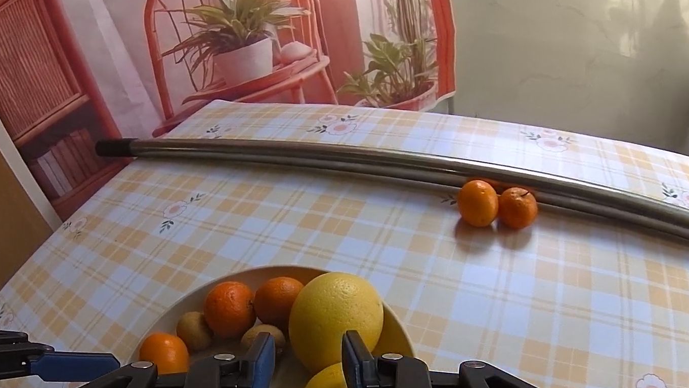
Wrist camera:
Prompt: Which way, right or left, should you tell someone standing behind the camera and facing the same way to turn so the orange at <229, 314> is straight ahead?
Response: left

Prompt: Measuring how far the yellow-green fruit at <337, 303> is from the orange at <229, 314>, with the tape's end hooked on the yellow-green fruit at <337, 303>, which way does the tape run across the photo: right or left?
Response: left

